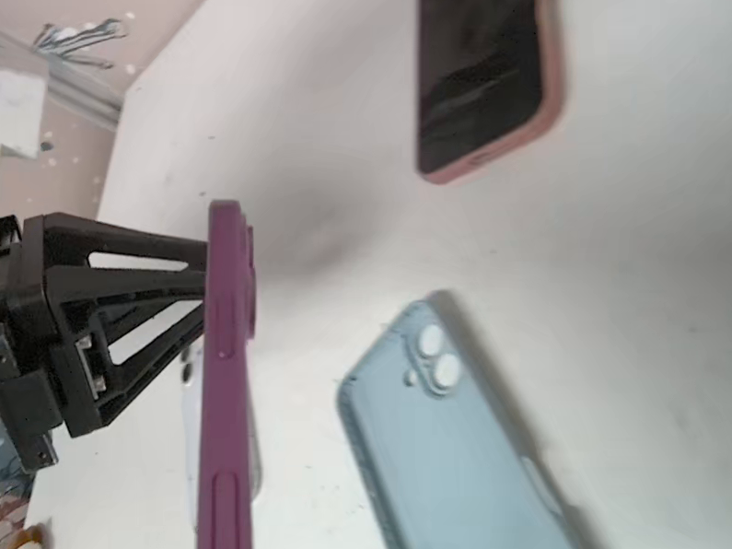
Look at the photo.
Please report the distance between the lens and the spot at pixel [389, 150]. approx. 370 millimetres
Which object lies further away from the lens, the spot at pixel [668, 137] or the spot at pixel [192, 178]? the spot at pixel [192, 178]
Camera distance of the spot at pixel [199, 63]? approx. 653 millimetres
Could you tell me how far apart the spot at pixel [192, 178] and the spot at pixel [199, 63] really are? approx. 150 millimetres
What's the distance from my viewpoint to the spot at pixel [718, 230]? approx. 233 millimetres
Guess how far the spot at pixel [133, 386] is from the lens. approx. 247 millimetres
